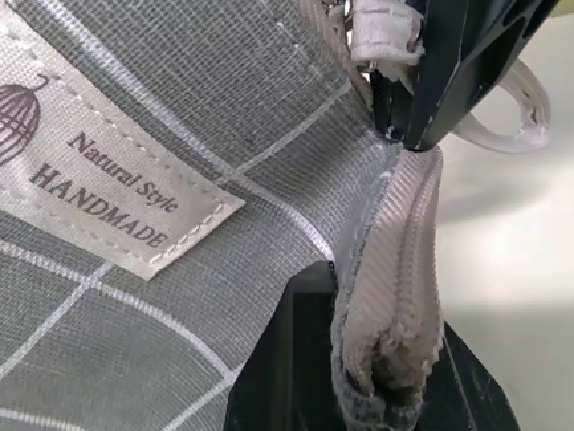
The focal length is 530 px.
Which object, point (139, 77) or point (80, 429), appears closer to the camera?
point (139, 77)

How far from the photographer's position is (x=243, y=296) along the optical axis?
10.5cm

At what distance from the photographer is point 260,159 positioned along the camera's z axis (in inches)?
3.58

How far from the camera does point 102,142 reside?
0.269 ft

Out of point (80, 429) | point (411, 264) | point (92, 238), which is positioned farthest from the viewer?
point (80, 429)

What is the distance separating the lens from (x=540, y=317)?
0.12 meters

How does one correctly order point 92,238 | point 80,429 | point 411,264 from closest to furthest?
1. point 411,264
2. point 92,238
3. point 80,429

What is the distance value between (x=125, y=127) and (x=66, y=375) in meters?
0.06

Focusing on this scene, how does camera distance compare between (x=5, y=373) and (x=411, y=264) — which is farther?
(x=5, y=373)

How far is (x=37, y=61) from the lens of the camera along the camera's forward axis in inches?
2.98

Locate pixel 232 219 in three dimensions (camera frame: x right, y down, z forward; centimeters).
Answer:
(-1.0, 0.1, 9.7)

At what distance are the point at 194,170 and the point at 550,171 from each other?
0.11 meters

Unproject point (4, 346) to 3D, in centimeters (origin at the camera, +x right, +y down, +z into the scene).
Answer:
(-5.3, 2.5, 9.8)

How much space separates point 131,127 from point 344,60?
3.6 cm

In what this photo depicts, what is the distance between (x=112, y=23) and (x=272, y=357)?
0.170 ft

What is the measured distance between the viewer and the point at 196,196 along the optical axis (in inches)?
3.62

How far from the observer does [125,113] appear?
8.1 centimetres

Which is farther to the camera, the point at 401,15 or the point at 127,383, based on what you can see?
the point at 127,383

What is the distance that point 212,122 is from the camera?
85mm

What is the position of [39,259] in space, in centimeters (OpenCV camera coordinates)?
(-4.2, 0.8, 9.0)

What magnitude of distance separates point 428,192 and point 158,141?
4.3 cm

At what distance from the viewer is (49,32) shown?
0.246ft
